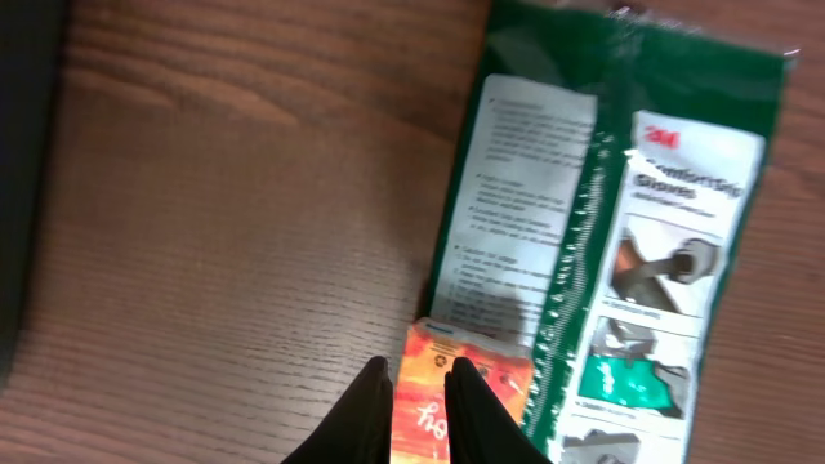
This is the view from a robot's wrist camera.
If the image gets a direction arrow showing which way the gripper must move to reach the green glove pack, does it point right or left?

right

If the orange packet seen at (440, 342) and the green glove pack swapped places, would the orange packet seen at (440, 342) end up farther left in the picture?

no

